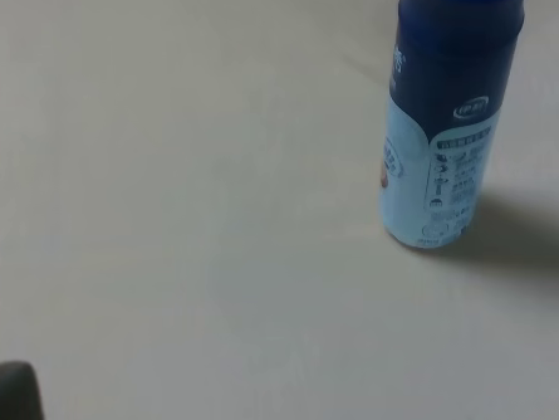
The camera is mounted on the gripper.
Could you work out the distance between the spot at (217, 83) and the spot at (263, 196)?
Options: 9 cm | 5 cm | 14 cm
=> 9 cm
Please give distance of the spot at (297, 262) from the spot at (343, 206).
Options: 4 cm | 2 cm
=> 4 cm
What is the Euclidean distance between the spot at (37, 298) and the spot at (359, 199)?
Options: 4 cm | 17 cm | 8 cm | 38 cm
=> 17 cm
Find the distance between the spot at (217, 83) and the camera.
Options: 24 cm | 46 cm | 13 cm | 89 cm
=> 46 cm
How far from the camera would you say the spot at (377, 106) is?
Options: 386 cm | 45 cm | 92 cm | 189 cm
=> 45 cm
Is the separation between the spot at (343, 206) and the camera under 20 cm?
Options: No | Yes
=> No
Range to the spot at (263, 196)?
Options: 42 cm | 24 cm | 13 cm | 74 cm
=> 42 cm
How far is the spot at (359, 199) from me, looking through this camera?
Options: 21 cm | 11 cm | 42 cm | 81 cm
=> 42 cm
